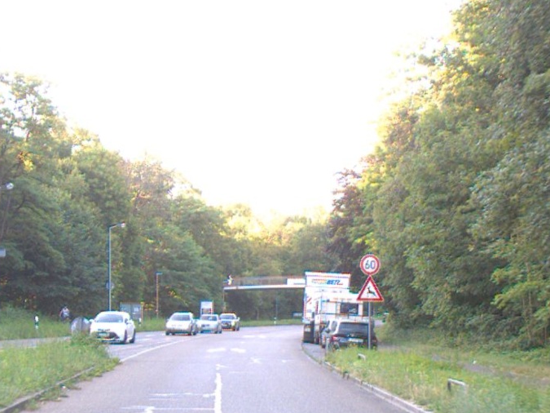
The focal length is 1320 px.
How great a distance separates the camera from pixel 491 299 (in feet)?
171

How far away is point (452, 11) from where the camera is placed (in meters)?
36.4

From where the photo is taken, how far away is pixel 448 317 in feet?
188

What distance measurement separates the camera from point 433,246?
5141cm

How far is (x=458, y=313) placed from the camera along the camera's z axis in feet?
187

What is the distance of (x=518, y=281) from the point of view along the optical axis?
4619cm

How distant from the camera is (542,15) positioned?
19.7 meters

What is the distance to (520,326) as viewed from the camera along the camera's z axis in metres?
51.5

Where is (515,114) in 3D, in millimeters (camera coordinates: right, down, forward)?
(3800, -1375, 21034)

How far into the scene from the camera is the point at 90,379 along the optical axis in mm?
28496
